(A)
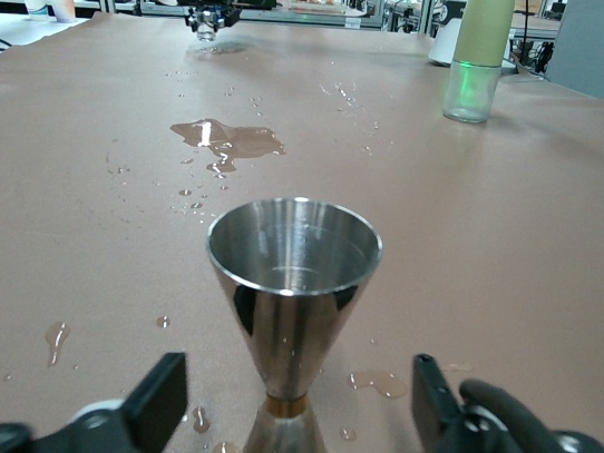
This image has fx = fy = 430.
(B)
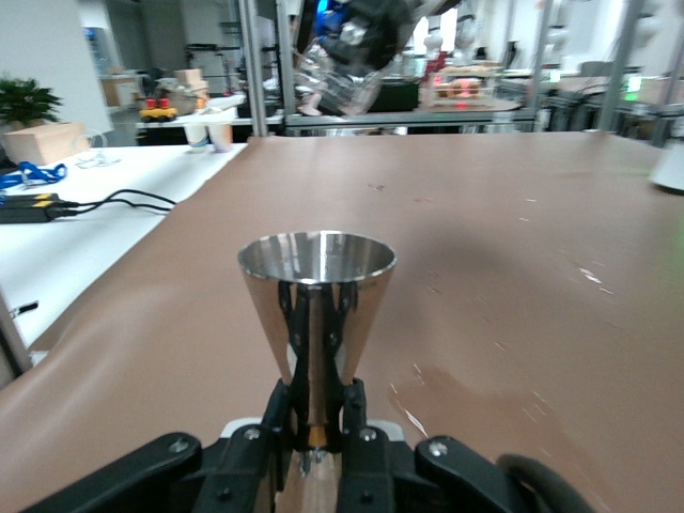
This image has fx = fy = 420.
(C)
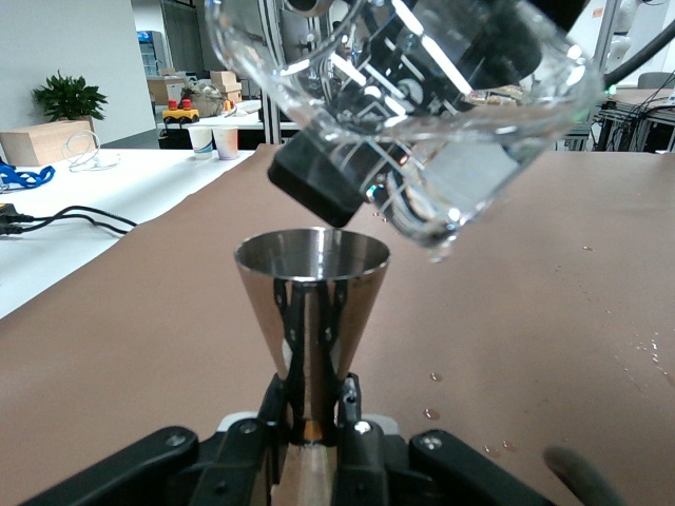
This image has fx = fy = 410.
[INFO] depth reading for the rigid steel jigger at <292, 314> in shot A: 4.2 inches
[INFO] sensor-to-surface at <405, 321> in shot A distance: 10.3 inches
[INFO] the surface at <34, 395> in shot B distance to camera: 13.8 inches
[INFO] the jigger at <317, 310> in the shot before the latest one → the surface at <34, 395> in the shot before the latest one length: 14.6 inches
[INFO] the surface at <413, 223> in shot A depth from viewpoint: 14.5 inches
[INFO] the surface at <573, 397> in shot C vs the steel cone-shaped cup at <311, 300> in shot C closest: The steel cone-shaped cup at <311, 300> in shot C
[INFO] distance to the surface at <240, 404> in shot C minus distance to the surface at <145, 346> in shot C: -2.6 inches
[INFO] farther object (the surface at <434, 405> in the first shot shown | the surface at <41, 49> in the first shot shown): The surface at <41, 49> in the first shot shown
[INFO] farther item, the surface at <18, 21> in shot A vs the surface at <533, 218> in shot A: The surface at <18, 21> in shot A
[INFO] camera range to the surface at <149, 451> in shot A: 5.0 inches
